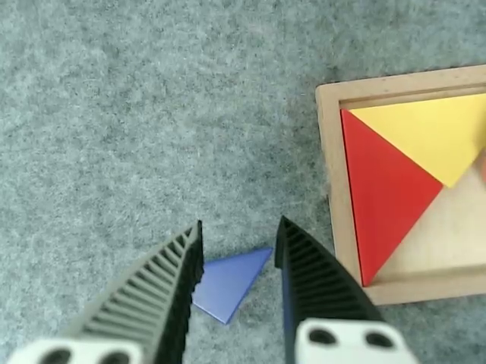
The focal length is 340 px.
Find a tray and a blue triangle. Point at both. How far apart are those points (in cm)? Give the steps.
Tray: at (331, 175), depth ≈ 18.1 cm
Blue triangle: at (228, 282), depth ≈ 17.4 cm
Difference across the image ≈ 7.7 cm
Depth difference = 18.1 - 17.4 = 0.7 cm
Straight-line distance = √(difference across the image² + depth difference²) = √(7.7² + 0.7²) = 7.7 cm
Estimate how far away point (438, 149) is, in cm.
17.5
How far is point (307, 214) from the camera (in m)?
0.183
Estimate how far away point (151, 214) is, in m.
0.188
